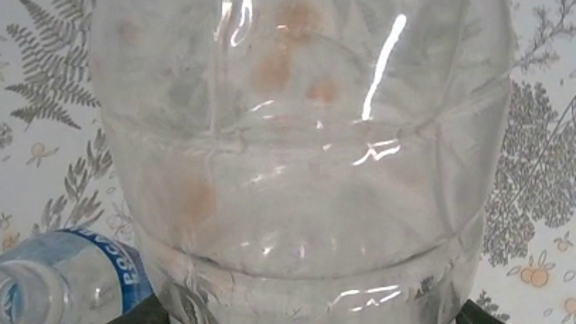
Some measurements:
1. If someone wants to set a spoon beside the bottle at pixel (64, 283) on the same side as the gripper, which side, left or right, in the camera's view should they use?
right
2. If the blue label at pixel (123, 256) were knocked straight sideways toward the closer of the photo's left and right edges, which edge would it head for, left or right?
left
